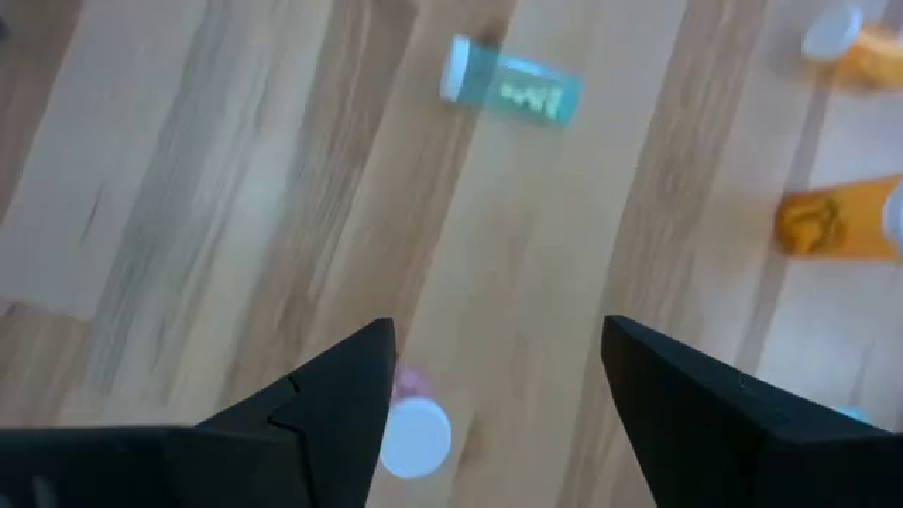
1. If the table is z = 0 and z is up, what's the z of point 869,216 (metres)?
0.047
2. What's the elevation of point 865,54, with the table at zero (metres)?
0.019
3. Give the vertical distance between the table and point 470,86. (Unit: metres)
0.018
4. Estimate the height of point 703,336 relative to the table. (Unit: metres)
0.000
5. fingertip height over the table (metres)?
0.113
